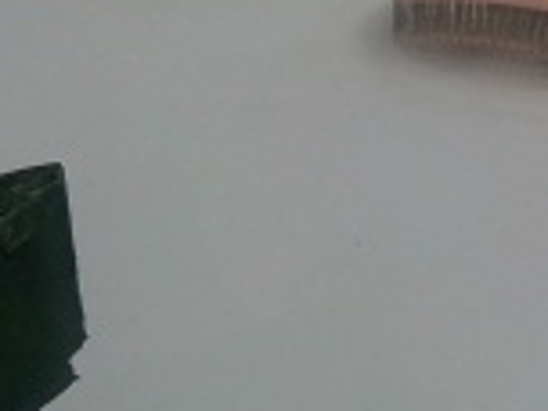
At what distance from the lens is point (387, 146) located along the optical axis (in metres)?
0.28

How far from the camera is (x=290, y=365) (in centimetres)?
21.3

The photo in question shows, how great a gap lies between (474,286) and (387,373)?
0.04m

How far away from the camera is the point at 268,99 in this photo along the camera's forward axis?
1.032 feet

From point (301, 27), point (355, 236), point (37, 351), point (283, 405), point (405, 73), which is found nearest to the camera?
point (37, 351)

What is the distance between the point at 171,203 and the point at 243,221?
0.087 feet

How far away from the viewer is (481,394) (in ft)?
0.65

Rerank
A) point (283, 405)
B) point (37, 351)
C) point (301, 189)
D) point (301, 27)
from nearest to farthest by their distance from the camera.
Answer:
point (37, 351) → point (283, 405) → point (301, 189) → point (301, 27)

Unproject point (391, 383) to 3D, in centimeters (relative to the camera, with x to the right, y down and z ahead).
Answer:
(3.1, 4.7, 20.5)

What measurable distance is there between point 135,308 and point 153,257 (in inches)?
0.83

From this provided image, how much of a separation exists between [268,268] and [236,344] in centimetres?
3.0

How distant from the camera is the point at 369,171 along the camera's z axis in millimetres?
274

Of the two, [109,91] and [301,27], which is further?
[301,27]

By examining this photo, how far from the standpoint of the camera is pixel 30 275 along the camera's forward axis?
80 millimetres

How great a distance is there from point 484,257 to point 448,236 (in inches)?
0.57

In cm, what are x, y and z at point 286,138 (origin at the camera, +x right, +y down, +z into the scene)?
(0.6, -2.5, 29.3)

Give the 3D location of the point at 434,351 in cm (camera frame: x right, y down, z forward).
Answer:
(4.4, 4.0, 21.1)

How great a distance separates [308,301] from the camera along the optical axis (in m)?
0.23

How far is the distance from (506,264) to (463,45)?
139mm

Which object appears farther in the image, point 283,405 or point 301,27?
point 301,27

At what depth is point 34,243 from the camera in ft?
0.27

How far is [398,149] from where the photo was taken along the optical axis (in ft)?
0.93
